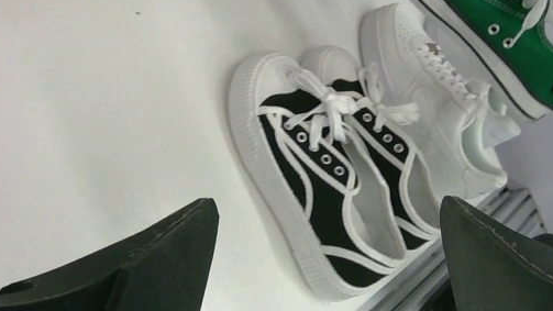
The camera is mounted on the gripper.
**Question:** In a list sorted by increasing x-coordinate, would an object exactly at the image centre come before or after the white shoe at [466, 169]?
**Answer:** Before

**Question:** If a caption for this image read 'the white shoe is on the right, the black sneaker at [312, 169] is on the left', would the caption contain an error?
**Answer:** No

